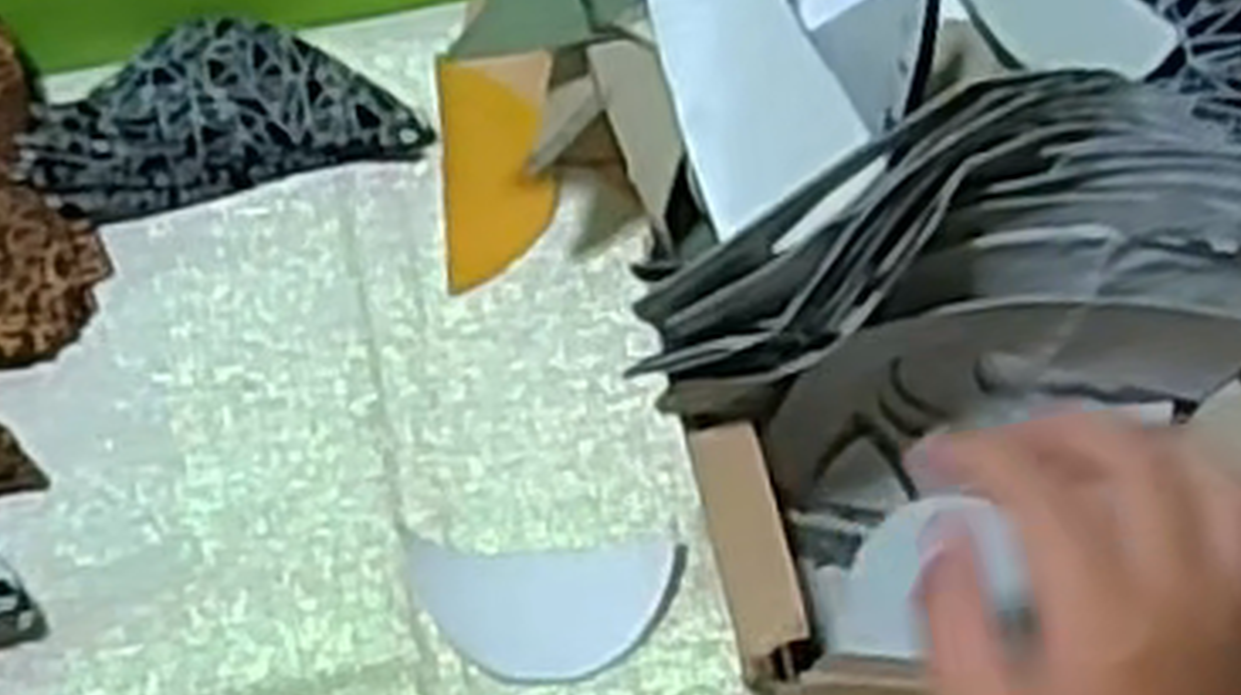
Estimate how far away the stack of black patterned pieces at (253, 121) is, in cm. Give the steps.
Edge pixels: (23, 178), (400, 100)
Real size ≈ 15.2 cm
Size in pixels = √((400 − 23)² + (178 − 100)²) = 385 px
Focal length ≈ 1950 px
Depth = focal length × real size / size in pixels = 1950 × 15.2 / 385 = 77.0 cm
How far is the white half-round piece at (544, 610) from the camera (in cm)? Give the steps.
Edge pixels: (405, 572), (682, 570)
Real size ≈ 9.3 cm
Size in pixels = √((682 − 405)² + (572 − 570)²) = 277 px
Depth = focal length × real size / size in pixels = 1950 × 9.3 / 277 = 65.5 cm
